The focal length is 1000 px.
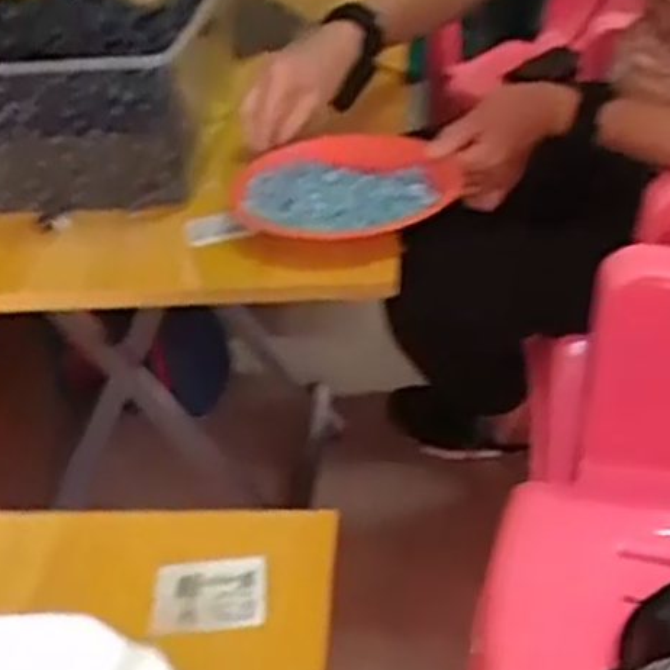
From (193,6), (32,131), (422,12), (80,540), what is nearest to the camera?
(80,540)

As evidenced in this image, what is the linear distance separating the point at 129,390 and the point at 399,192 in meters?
0.363

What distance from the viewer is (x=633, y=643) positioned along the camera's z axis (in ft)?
2.284

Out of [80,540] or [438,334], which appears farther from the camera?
[438,334]

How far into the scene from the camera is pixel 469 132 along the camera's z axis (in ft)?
2.940

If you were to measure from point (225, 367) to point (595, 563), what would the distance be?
82.5 centimetres

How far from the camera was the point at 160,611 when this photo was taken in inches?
20.65

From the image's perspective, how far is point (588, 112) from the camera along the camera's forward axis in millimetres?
911

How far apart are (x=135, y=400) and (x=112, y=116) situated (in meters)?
0.310

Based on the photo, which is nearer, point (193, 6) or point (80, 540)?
point (80, 540)

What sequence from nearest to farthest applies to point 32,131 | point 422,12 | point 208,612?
point 208,612, point 32,131, point 422,12

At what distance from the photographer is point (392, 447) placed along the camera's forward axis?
140.7 centimetres

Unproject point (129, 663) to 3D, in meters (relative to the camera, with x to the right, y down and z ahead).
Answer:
(-0.098, 0.157, 0.467)

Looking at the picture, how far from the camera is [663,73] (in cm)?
96.9

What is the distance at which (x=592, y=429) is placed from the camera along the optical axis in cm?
83.5

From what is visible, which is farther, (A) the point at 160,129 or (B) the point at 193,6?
(B) the point at 193,6

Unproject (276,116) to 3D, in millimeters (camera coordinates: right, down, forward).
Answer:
(-59, -217, 1022)

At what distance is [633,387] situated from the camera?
81.5cm

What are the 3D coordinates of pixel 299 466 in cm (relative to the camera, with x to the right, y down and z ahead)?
(-4.8, 17.8, 134.5)

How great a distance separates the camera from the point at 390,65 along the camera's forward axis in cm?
111.5

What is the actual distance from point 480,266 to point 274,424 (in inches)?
18.94

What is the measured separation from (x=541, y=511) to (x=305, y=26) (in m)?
0.823

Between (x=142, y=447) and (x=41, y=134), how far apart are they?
14.30 inches
